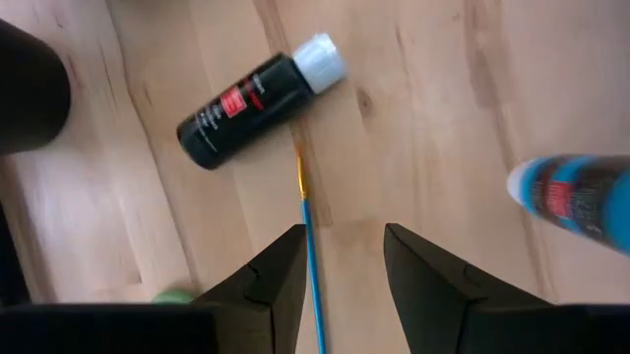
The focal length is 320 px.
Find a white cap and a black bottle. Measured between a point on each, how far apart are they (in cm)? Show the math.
White cap: at (318, 59), depth ≈ 16.4 cm
Black bottle: at (283, 84), depth ≈ 16.6 cm
Offset in the image plane ≈ 2.2 cm
Depth offset = 16.6 - 16.4 = 0.2 cm
Straight-line distance = √(offset in the image plane² + depth offset²) = √(2.2² + 0.2²) = 2.2 cm
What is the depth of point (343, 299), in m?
0.20
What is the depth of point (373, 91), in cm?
18.7
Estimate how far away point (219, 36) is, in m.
0.20
